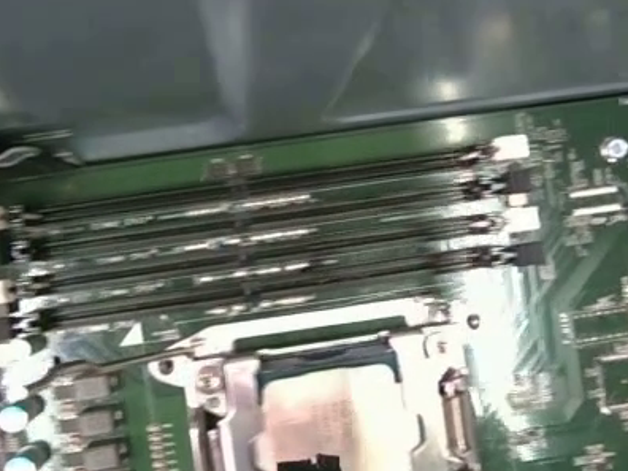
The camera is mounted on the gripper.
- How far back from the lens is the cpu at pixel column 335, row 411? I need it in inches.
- 7.2 inches.
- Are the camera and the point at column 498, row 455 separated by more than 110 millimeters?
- Yes.
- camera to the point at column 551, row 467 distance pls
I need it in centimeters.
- 19.8 centimeters.
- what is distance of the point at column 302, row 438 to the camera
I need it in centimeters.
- 18.2 centimeters.
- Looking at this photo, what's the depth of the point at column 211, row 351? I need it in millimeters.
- 186 millimeters.
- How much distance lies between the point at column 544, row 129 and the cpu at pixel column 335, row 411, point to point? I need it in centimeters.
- 10.8 centimeters.
